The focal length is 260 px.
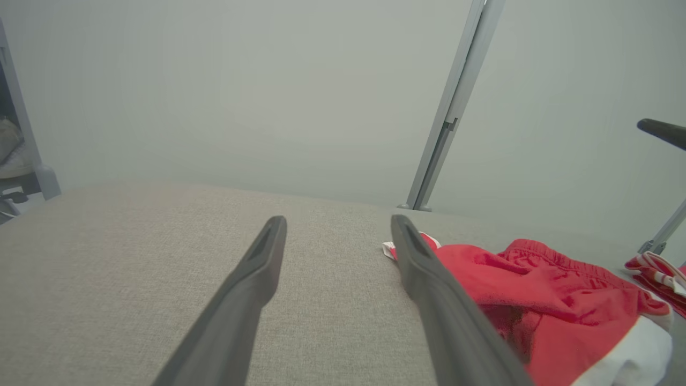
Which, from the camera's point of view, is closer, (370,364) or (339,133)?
(370,364)

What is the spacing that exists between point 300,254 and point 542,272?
0.244 meters

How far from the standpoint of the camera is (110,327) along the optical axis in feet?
0.616

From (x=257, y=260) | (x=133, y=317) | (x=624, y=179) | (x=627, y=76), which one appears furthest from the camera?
(x=624, y=179)

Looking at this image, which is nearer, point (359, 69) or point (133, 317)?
point (133, 317)

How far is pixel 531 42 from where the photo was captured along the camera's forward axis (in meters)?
0.626

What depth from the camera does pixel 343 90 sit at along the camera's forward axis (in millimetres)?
633

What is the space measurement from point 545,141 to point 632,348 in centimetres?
71.9

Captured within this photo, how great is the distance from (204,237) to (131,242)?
7.1 centimetres

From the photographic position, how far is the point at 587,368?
0.176 meters

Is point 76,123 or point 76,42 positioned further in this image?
point 76,123

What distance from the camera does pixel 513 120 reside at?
712 mm

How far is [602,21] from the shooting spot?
607 mm

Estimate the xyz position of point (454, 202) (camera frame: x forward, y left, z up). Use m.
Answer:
(0.823, -0.345, -0.050)

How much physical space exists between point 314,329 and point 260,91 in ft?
1.789

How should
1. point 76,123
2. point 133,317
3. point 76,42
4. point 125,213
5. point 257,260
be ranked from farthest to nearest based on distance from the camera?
point 76,123
point 76,42
point 125,213
point 133,317
point 257,260

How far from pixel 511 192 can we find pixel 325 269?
763 millimetres

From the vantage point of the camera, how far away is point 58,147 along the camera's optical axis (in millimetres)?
605

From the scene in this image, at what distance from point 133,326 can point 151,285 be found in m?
0.040

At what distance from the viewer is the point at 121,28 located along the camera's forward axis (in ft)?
1.700

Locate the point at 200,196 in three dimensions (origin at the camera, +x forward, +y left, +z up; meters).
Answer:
(0.390, 0.210, -0.014)

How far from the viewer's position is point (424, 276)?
3.03 inches

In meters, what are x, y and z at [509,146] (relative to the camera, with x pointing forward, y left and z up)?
(0.745, -0.472, 0.115)
